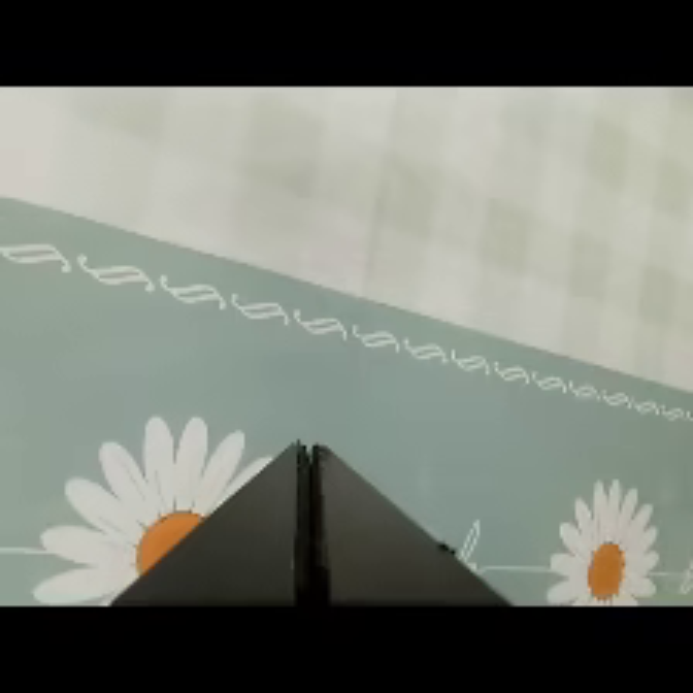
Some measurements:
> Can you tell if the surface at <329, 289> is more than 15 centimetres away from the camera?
yes
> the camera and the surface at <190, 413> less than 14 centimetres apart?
no
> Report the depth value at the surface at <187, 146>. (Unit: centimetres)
Roughly 32.1 centimetres from the viewpoint.
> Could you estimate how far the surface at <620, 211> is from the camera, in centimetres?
The surface at <620, 211> sits about 48.7 centimetres away.
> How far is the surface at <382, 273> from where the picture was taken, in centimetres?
Estimated at 38.2 centimetres.
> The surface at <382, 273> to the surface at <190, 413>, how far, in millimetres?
Estimated: 125 millimetres.
